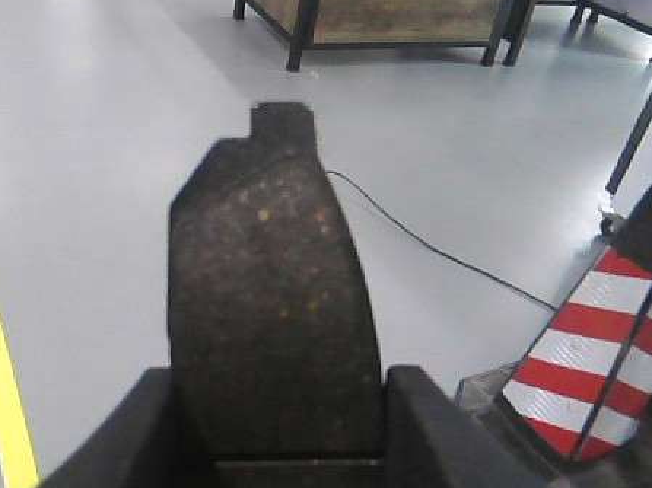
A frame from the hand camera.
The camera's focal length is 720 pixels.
### How far is the point at (496, 63) to the point at (515, 206)? [cm] No need to be exact. Say it as you would aloud.
one hundred forty-seven centimetres

### what depth is the point at (515, 206) at
[cm] No need to be exact. Say it as you would aloud.
two hundred forty-four centimetres

### How far are the point at (18, 230) and the point at (203, 380) from each other? [cm] No need to be exact. Say it as you would aloud.
one hundred eighty-five centimetres

### Work out how far the point at (203, 380) is from the camera's viewpoint. [cm] No need to be exact. Say it as you would aloud.
eleven centimetres

### Are the camera and the point at (452, 210) separated by more than 400 centimetres? True or false?
false

### Which is farther from the spot the photo was taken from, the point at (314, 280) or the point at (18, 230)?
the point at (18, 230)

